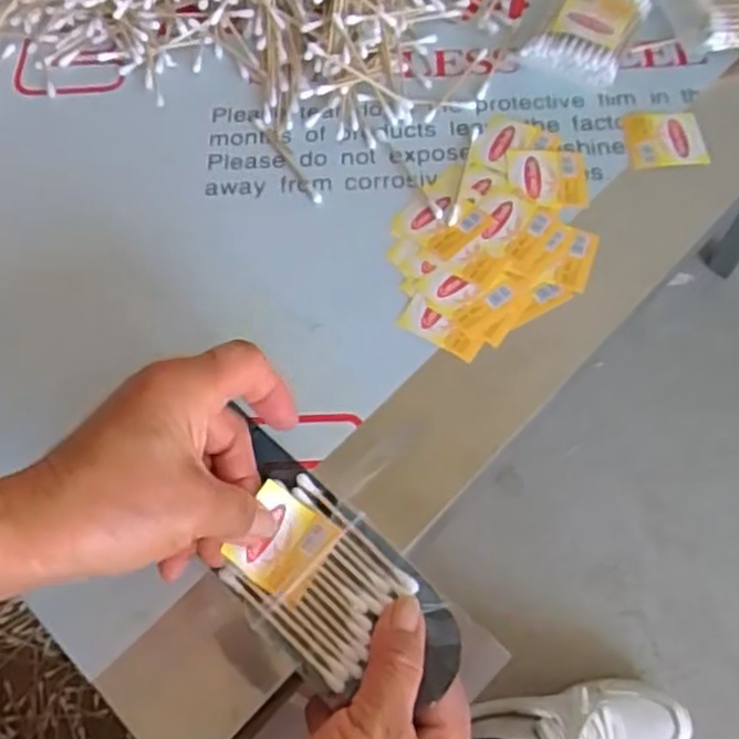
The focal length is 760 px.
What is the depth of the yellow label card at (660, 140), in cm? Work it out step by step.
Edges: (624, 143), (703, 137)
True size ≈ 4.5 cm
Apparent size = √((703 − 624)² + (143 − 137)²) = 79 px
Distance from the camera = focal length × true size / apparent size = 760 × 4.5 / 79 = 43.3 cm
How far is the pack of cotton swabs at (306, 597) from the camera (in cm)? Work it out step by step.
Edges: (226, 544), (358, 680)
True size ≈ 8.1 cm
Apparent size = √((358 − 226)² + (680 − 544)²) = 190 px
Distance from the camera = focal length × true size / apparent size = 760 × 8.1 / 190 = 32.4 cm
